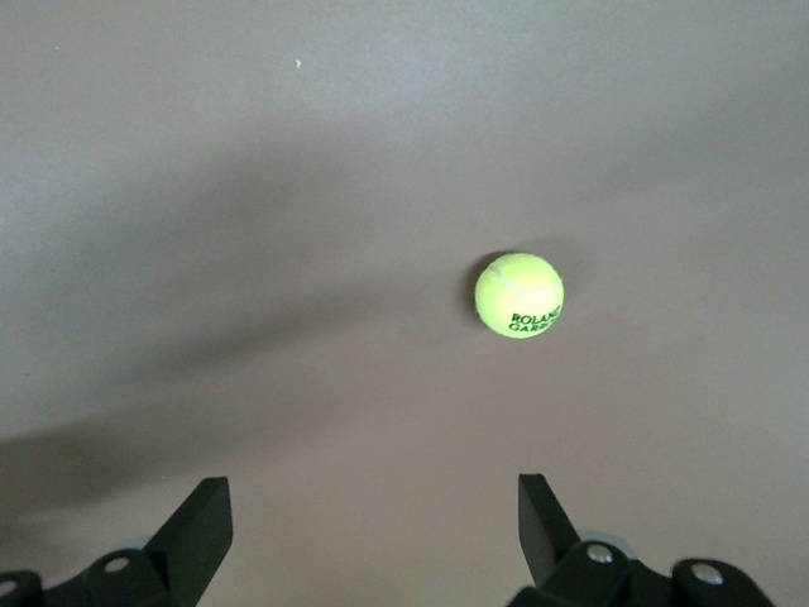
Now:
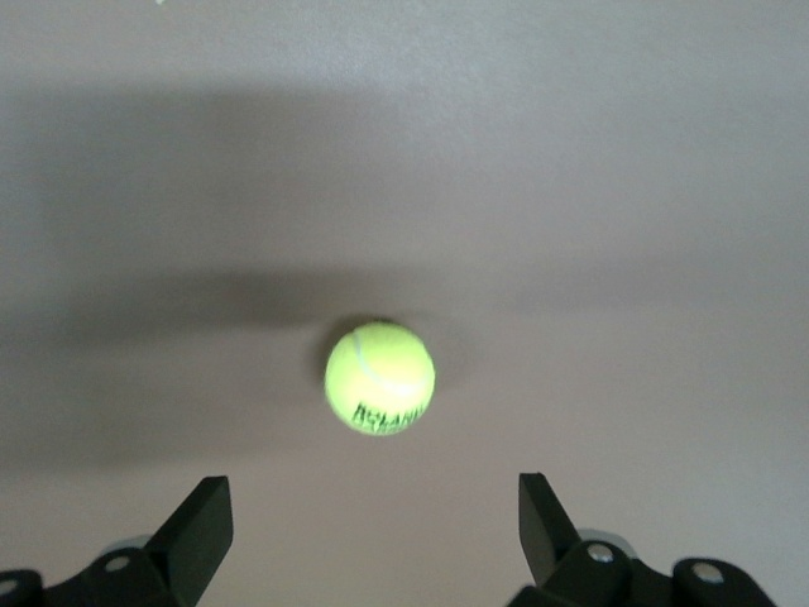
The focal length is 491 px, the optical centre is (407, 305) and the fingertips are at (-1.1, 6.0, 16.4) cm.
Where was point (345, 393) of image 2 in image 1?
[499, 309]
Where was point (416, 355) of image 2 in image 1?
[544, 267]
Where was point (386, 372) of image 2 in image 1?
[527, 283]
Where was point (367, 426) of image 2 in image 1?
[522, 328]
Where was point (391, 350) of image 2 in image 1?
[524, 267]
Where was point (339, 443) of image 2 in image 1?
[496, 363]
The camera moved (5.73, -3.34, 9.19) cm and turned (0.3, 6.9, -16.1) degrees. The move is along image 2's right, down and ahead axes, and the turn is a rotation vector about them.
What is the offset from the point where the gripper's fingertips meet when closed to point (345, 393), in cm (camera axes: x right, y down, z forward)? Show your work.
In image 1: (499, 309)
Lens distortion: small
With the camera's turn undone = (499, 309) rotated by (-0.3, -6.9, 16.1) degrees = (435, 328)
Parallax in x = 435 - 345 = 90 px
Pixels from centre = 435 - 407 = 28 px
Depth = (focal length * move right - pixels from centre * move ahead) / parallax = (491 * 5.73 - 28 * 9.19) / 90 = (2813.43 - 257.32) / 90 = 2556.11 / 90 = 28.4 cm
Right of the camera = (x - centre x) * depth / focal length = (345 - 407) * 28.4 / 491 = -3.6 cm
Down from the camera = (y - centre y) * depth / focal length = (393 - 305) * 28.4 / 491 = 5.1 cm
From the fingertips = (right, down, depth) - fingertips = (-3.6, 5.1, 28.4) - (-1.1, 6.0, 16.4) = (-2.5, -0.9, 12.0) cm
Between the fingers? no
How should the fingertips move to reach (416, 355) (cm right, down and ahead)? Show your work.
In image 1: (544, 267)
Lens distortion: small
With the camera's turn undone = (544, 267) rotated by (-0.3, -6.9, 16.1) degrees = (487, 301)
Parallax in x = 487 - 416 = 71 px
Pixels from centre = 487 - 407 = 80 px
Depth = (focal length * move right - pixels from centre * move ahead) / parallax = (491 * 5.73 - 80 * 9.19) / 71 = (2813.43 - 735.2) / 71 = 2078.23 / 71 = 29.3 cm
Right of the camera = (x - centre x) * depth / focal length = (416 - 407) * 29.3 / 491 = 0.5 cm
Down from the camera = (y - centre y) * depth / focal length = (355 - 305) * 29.3 / 491 = 3.0 cm
From the fingertips = (right, down, depth) - fingertips = (0.5, 3.0, 29.3) - (-1.1, 6.0, 16.4) = (1.6, -3.0, 12.9) cm
Between the fingers? no
